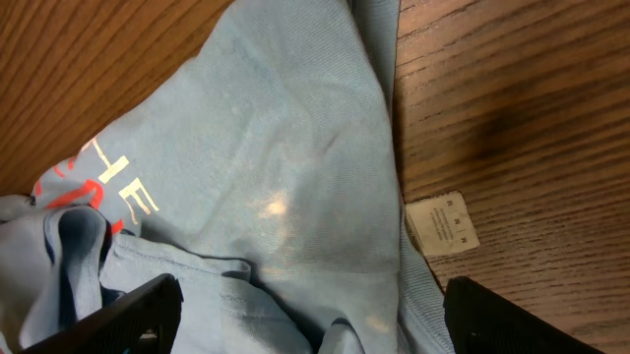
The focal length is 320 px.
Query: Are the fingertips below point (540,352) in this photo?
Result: No.
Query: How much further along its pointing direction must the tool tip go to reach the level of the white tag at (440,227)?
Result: 0.046 metres from the fingertips.
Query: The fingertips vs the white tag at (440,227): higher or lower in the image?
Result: The fingertips are lower in the image.
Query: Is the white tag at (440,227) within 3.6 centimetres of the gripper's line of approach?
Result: No
